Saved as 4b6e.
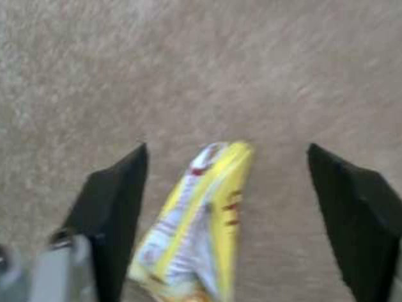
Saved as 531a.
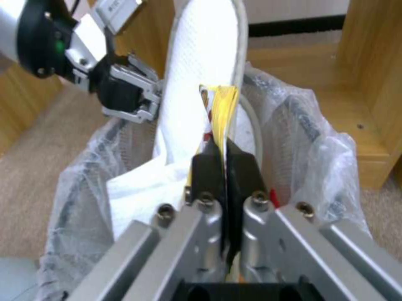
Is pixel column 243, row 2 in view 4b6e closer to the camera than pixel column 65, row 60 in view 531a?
No.
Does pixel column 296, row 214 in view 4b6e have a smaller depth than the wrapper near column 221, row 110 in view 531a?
No.
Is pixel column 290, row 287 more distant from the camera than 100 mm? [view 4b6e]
Yes.
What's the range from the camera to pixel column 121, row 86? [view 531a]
188 mm.
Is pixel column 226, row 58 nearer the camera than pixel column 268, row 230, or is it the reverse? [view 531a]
Pixel column 268, row 230.
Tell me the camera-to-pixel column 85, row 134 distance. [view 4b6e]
266 mm.
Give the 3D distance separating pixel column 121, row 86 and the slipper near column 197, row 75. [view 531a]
71 mm.
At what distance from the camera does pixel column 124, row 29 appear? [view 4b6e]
311 mm.
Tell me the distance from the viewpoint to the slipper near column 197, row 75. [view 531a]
186 mm.
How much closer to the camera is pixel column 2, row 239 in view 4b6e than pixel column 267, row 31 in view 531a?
780 mm.
